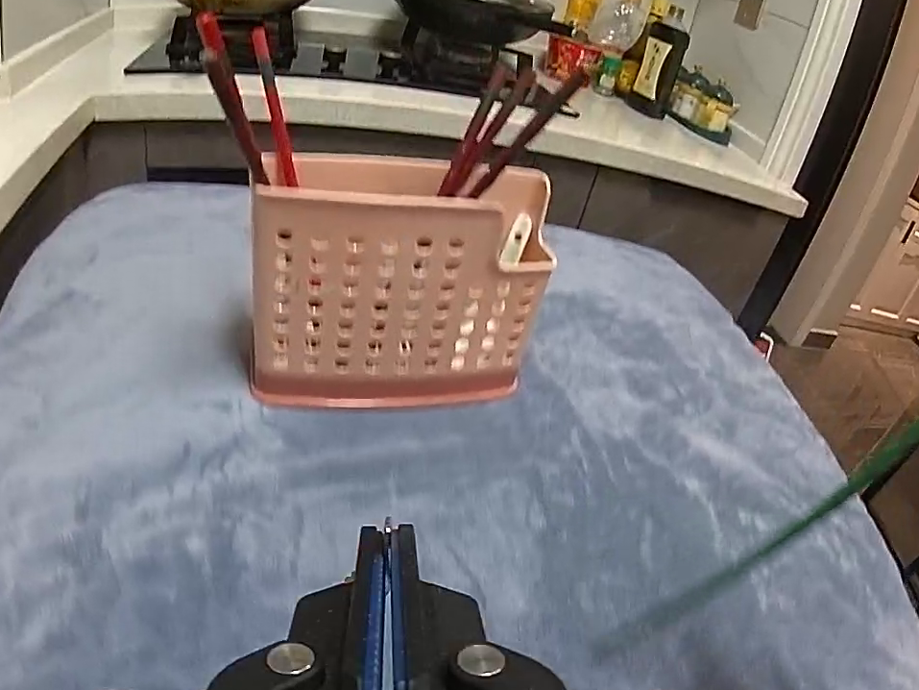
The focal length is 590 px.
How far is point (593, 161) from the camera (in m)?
0.871
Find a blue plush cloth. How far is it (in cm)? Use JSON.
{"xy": [110, 521], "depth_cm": 29.0}
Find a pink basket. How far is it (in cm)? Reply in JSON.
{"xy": [383, 291], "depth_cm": 33.7}
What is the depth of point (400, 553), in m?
0.116
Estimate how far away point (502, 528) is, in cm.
33.0
